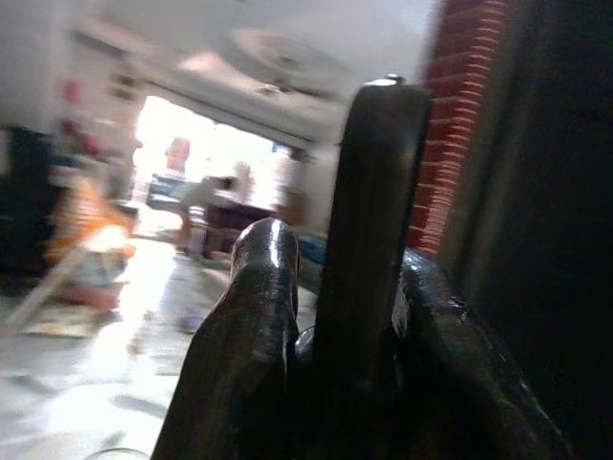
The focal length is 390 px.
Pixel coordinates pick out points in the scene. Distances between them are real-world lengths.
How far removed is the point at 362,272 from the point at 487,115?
90.6 cm

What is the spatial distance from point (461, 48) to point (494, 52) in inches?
2.79

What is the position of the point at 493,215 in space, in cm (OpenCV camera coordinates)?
(42.3, -2.9, 88.4)

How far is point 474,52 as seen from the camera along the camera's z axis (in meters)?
0.824

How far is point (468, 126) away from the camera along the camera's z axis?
0.843 metres

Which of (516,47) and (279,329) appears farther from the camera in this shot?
(516,47)

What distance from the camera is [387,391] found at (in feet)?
0.209

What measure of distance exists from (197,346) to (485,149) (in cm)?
92.1

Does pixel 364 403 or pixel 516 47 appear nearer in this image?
pixel 364 403

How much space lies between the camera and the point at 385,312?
0.063m

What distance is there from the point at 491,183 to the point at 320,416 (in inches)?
35.99

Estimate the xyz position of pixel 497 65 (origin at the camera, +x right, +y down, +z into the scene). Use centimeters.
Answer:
(40.3, -34.4, 82.4)

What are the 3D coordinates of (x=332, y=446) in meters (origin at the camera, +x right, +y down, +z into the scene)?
(0.004, 0.037, 0.065)

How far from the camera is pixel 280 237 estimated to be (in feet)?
0.290

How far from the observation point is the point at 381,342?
0.064m

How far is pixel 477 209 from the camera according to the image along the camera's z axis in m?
0.891

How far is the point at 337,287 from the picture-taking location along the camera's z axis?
0.064 meters

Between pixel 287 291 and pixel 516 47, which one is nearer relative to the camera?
pixel 287 291

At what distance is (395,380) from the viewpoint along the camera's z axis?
6.4cm

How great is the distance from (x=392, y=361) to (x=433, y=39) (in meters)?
1.030

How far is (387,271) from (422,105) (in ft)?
0.087
